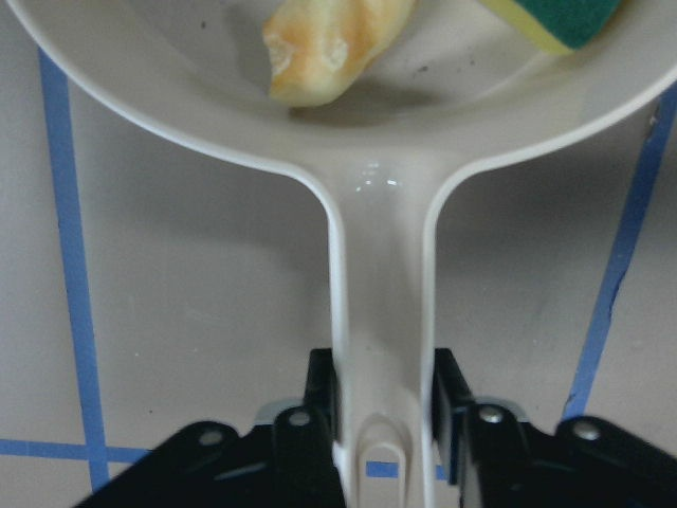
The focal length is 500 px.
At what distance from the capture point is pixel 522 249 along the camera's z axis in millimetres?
215

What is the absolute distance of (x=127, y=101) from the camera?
14.1 centimetres

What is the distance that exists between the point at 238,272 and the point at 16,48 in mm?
119

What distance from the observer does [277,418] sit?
11.0cm

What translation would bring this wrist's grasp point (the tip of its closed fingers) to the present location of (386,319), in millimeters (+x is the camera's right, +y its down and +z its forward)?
(2, -16, 6)

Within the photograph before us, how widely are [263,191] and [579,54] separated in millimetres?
129

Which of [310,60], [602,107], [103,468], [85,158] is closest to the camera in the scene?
[602,107]

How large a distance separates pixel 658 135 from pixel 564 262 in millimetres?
63

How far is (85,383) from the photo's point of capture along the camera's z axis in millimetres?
235

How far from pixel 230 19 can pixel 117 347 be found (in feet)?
0.498

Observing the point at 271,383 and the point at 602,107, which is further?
the point at 271,383

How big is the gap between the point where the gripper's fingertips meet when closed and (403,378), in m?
0.010

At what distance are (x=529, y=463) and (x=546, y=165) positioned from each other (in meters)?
0.146

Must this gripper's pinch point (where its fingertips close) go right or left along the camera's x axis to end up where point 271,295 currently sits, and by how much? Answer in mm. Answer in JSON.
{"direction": "left", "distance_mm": 45}

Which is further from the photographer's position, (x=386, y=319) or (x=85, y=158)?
(x=85, y=158)

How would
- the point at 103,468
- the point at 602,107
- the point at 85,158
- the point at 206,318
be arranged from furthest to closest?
the point at 103,468
the point at 206,318
the point at 85,158
the point at 602,107

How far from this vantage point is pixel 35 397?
23.7 cm

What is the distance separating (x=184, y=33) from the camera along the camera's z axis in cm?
17.8

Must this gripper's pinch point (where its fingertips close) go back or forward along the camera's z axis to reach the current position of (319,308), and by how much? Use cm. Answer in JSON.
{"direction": "forward", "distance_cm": 6.4}

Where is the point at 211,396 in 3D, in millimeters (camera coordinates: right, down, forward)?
(-66, 69, 238)

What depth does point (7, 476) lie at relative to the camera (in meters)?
0.253

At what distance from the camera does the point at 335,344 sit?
0.150 meters

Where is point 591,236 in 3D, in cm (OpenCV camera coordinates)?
(10.6, -0.7, 21.4)

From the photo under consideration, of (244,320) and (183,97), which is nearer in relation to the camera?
(183,97)

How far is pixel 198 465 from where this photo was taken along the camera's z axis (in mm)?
95

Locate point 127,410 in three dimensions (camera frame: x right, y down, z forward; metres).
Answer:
(-0.107, 0.077, 0.240)
